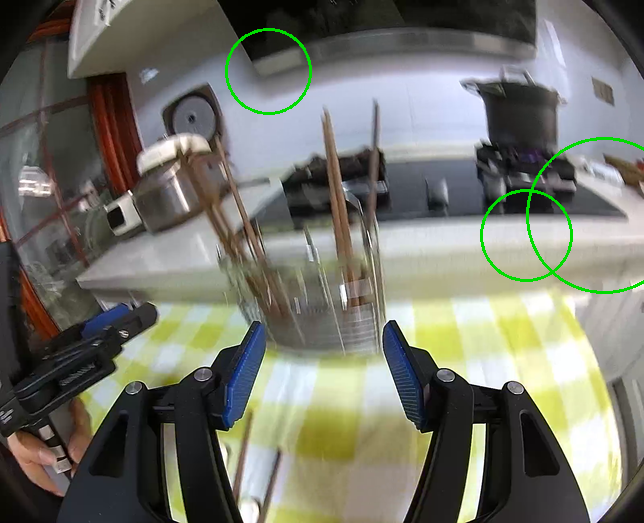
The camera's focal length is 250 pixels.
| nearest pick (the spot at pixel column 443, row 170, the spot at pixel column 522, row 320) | The spot at pixel column 522, row 320 |
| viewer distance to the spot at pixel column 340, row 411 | 0.221 m |
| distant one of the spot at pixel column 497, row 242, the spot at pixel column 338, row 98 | The spot at pixel column 338, row 98 |
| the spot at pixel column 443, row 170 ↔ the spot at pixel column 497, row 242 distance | 0.348 m |
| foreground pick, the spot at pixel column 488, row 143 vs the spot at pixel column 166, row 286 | The spot at pixel column 166, row 286 |
